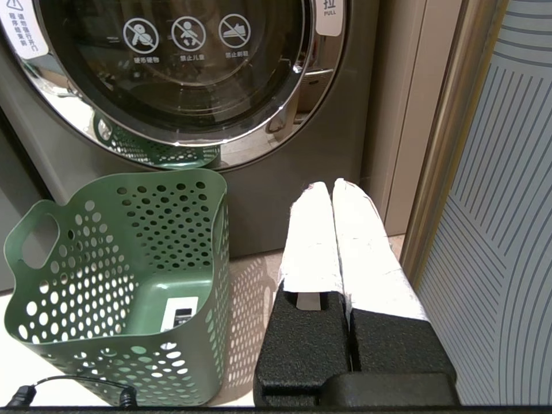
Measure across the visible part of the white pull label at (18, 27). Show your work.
Physical size ≈ 5.0 cm
Opposite edges: (5, 32), (37, 21)
Apparent size = √((37 - 5)² + (32 - 21)²) = 34 px
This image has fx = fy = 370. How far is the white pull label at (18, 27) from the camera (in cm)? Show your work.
Distance = focal length · physical size / apparent size = 370 · 5.0 / 34 = 54.4 cm
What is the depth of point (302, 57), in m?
0.663
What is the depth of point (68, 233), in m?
0.654
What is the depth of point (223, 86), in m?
0.666
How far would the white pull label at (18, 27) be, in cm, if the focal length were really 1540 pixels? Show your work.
Distance = focal length · physical size / apparent size = 1540 · 5.0 / 34 = 226.5 cm
